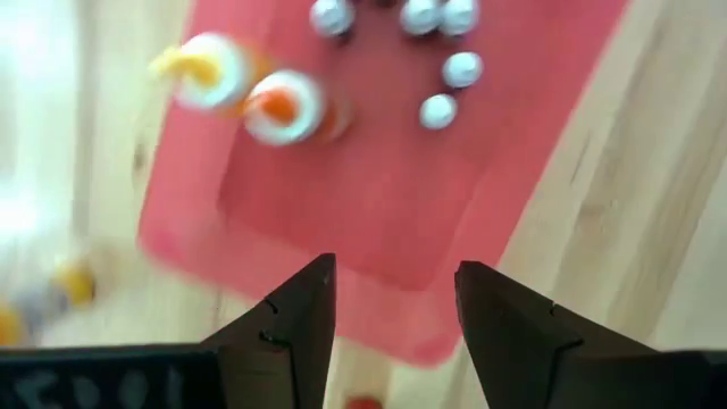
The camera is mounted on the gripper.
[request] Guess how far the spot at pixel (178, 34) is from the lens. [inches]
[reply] 10.4 inches
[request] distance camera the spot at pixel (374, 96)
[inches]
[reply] 9.6 inches
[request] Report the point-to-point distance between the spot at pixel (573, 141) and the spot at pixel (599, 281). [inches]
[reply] 4.0 inches
